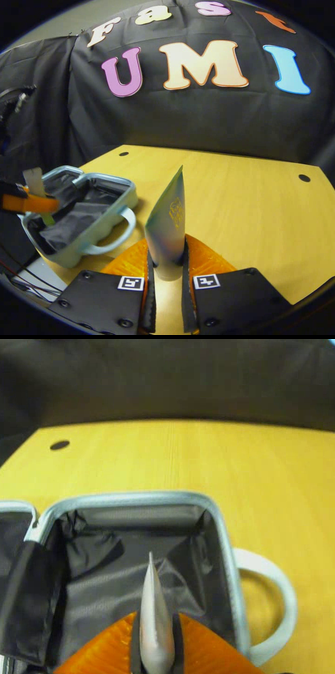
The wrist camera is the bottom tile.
| depth to the spot at (x=115, y=344) | 452 millimetres |
| the spot at (x=70, y=488) range from camera | 445 millimetres |
| spatial distance the pale tube near (x=155, y=613) to the open suitcase near (x=133, y=502) | 215 millimetres |
| depth at the pale tube near (x=155, y=613) | 106 millimetres |
| the spot at (x=305, y=358) to the open suitcase near (x=133, y=502) depth separation | 136 millimetres |
